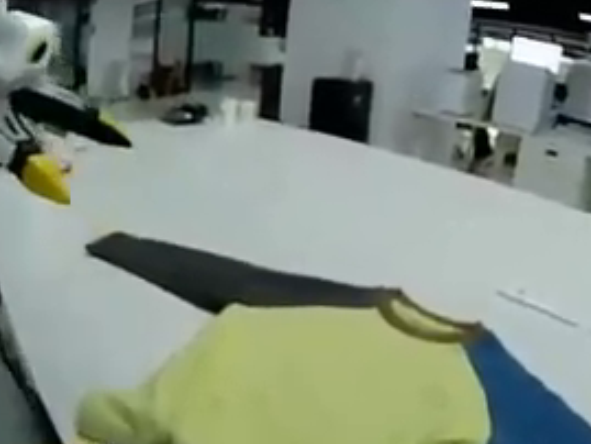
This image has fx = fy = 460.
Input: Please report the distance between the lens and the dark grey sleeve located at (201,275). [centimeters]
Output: 62.4 centimeters.
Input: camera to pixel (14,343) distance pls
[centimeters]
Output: 47.3 centimeters.
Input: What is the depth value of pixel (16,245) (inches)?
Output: 27.5 inches.
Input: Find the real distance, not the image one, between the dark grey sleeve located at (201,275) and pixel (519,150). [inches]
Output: 88.7 inches.
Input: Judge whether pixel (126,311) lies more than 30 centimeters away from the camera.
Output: Yes.
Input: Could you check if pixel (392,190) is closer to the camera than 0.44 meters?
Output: No.
